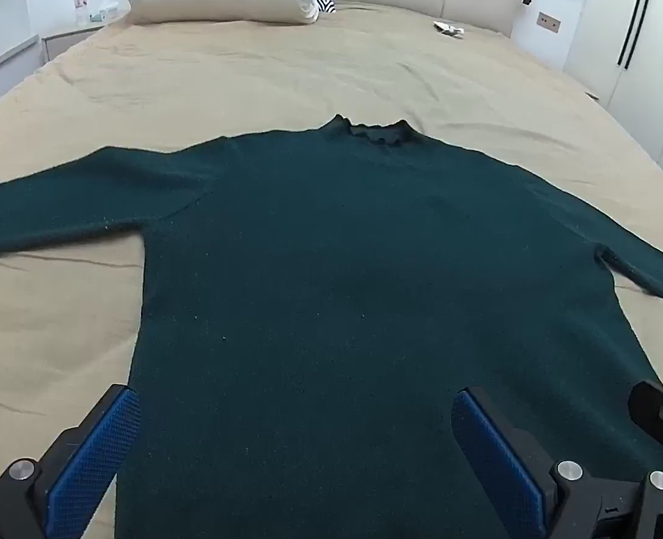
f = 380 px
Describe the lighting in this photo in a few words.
Bright, even indoor lighting
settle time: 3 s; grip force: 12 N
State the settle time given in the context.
3 s
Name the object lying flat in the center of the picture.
A dark green sweater
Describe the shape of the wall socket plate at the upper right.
The wall socket plate is rectangular.
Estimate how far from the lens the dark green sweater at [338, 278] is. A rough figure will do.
338 mm
